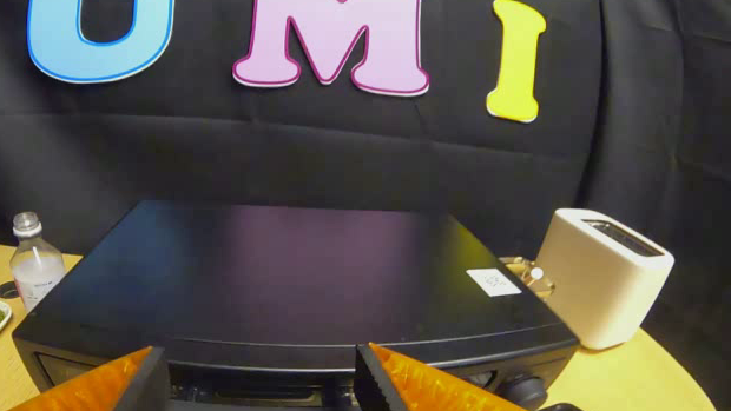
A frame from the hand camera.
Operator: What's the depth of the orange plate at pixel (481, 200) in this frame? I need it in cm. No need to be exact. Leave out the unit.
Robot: no orange plate visible
